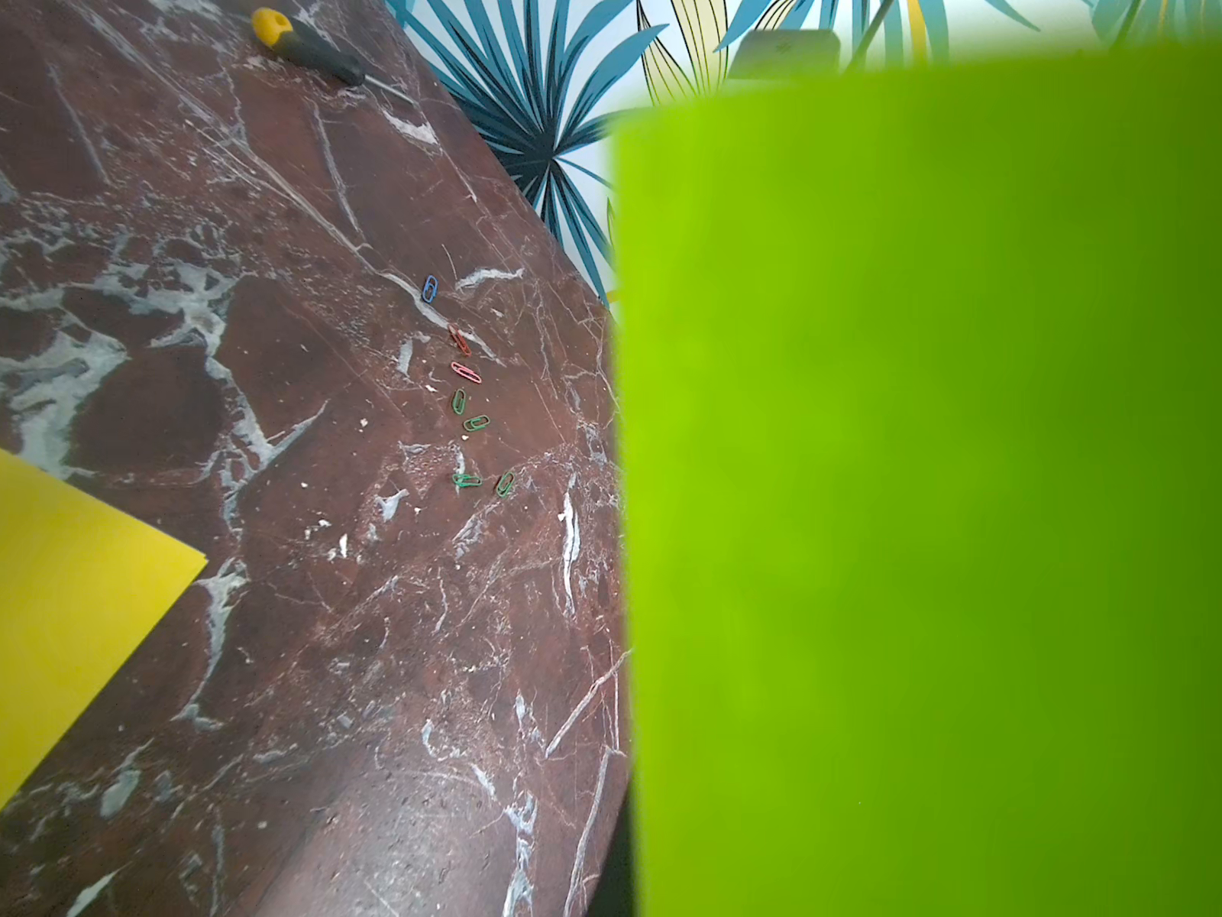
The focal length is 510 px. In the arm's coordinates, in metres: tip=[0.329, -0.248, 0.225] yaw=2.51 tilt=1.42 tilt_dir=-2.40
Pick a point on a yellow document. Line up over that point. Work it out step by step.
Yellow document: at (59, 578)
Going straight down, the gripper lands at: (198, 908)
Offset right in the picture: about -0.095 m
Offset up in the picture: about 0.076 m
Picture right, in the arm's axes = (cos(yaw), sin(yaw)) = (cos(2.51), sin(2.51)) = (-0.807, 0.590)
Picture up, in the arm's axes = (-sin(yaw), cos(yaw)) = (-0.590, -0.807)
Move = offset right * picture right + offset up * picture up = -0.095 * (-0.807, 0.590) + 0.076 * (-0.590, -0.807) = (0.032, -0.117) m
New position = tip + move = (0.329, -0.248) + (0.032, -0.117) = (0.361, -0.365) m
Distance to move = sqrt(0.032^2 + (-0.117)^2) = 0.121 m
Lined up before moving (within 0.02 m)? 0.121 >= 0.02, so no
